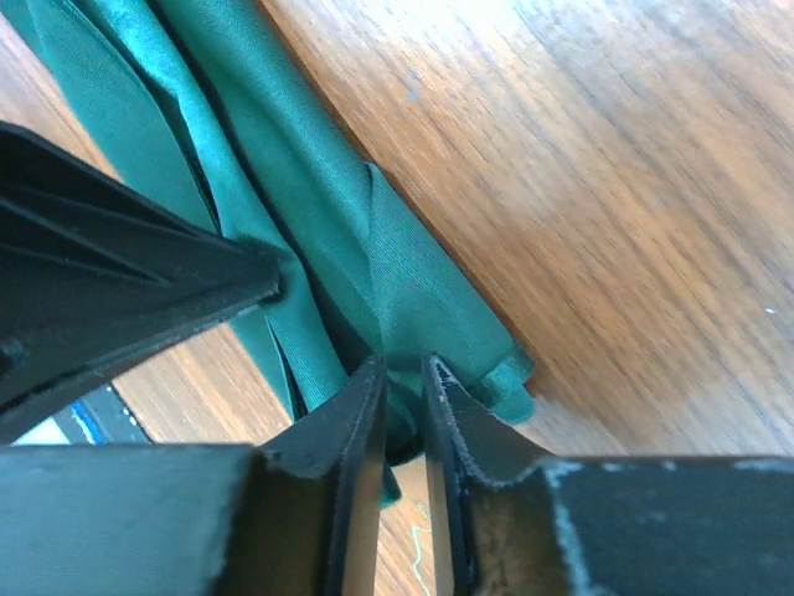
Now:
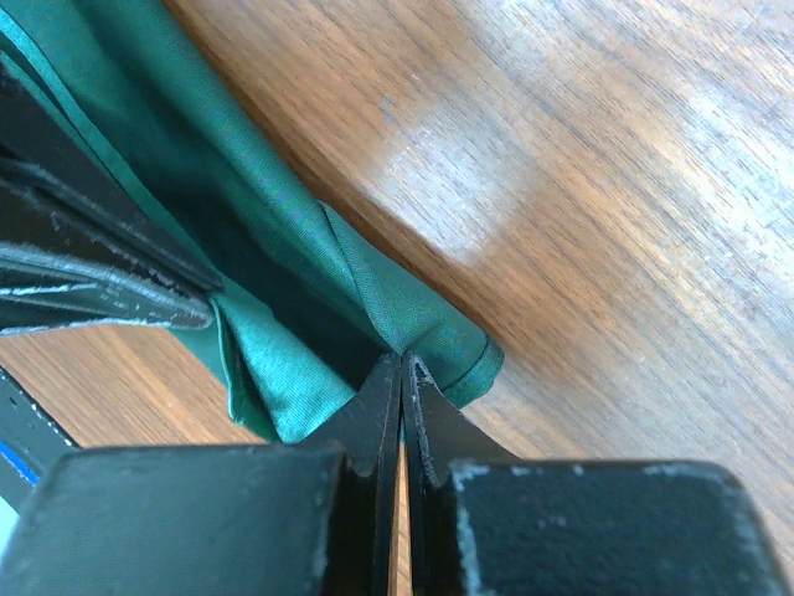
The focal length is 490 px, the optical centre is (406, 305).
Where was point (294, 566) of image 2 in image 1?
on the gripper
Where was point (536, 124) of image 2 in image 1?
[579, 121]
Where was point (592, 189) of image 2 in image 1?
[637, 207]
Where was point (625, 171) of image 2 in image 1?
[682, 191]
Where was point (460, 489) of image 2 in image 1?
on the gripper
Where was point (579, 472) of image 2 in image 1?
on the gripper
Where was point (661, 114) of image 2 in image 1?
[739, 125]
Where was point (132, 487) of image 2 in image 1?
on the gripper
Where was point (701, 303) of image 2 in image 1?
[753, 363]
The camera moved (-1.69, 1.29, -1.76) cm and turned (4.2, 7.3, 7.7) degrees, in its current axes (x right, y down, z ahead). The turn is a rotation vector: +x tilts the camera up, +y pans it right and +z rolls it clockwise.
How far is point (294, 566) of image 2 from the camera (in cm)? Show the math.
In image 1: it moves with the camera, so can't triangulate
Estimated depth ~ 3.0 cm
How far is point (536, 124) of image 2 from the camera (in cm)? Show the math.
In image 1: (579, 121)
Lens distortion: small
Corrected for the turn = (579, 121) rotated by (-4.2, -7.3, -7.7) degrees = (486, 150)
Parallax in x = 486 - 536 = -50 px
Pixels from centre = 486 - 406 = 80 px
Depth = (focal length * move right - pixels from centre * move ahead) / parallax = (490 * (-1.69) - 80 * (-1.76)) / (-50) = (-828.1 - (-140.8)) / (-50) = -687.3 / (-50) = 13.7 cm
